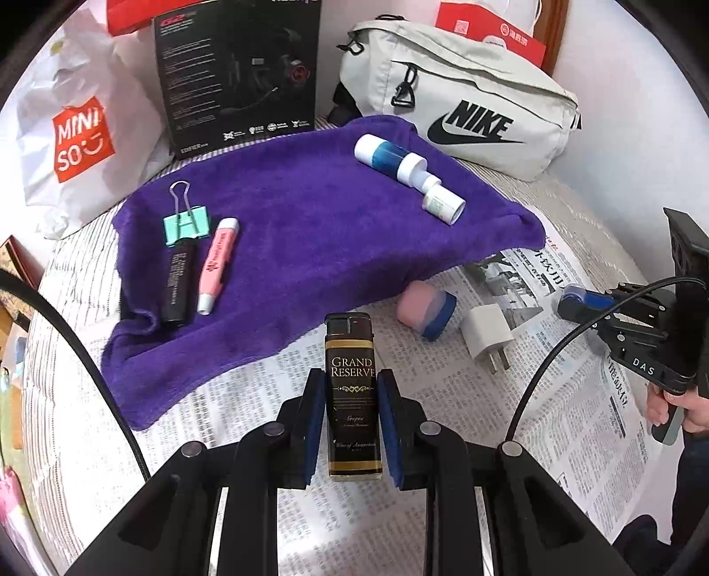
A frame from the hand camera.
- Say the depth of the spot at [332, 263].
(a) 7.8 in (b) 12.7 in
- (a)
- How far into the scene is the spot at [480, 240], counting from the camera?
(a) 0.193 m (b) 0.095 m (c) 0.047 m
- (a)
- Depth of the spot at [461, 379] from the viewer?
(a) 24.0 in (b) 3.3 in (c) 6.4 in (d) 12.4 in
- (c)
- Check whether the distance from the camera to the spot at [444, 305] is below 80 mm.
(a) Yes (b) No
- (b)
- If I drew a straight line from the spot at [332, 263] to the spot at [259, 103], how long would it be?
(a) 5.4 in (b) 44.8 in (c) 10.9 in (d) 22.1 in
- (c)
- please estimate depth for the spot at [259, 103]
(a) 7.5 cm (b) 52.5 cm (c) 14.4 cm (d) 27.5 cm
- (d)
